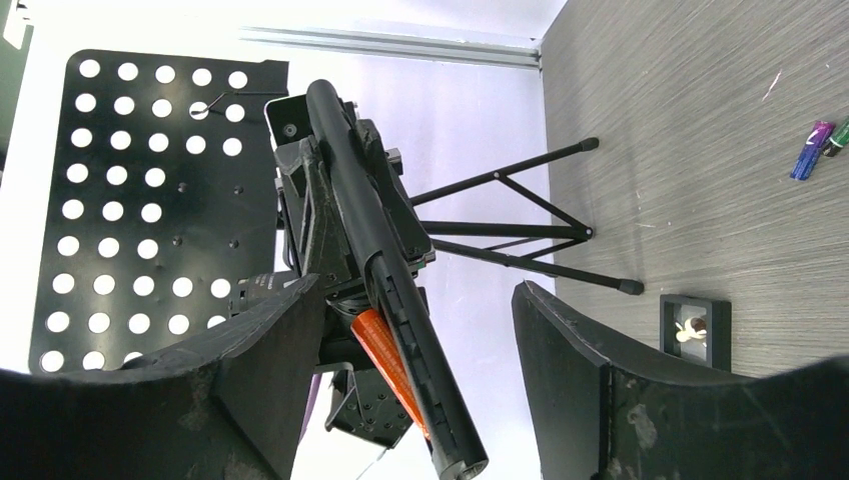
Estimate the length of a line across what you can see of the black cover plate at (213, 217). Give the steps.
Real span ≈ 25.6 cm
Edges: (48, 209), (274, 225)
Apparent span = √((274 − 48)² + (225 − 209)²) = 227 px
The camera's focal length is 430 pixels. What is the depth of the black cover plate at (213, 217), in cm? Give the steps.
Distance from the camera = focal length × real span ÷ apparent span = 430 × 25.6 ÷ 227 = 48.5 cm
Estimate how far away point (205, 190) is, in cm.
51.2
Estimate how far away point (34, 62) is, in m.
0.66
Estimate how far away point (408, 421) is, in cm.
31.9
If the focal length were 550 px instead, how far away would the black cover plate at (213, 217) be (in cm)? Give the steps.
Distance from the camera = focal length × real span ÷ apparent span = 550 × 25.6 ÷ 227 = 62.0 cm
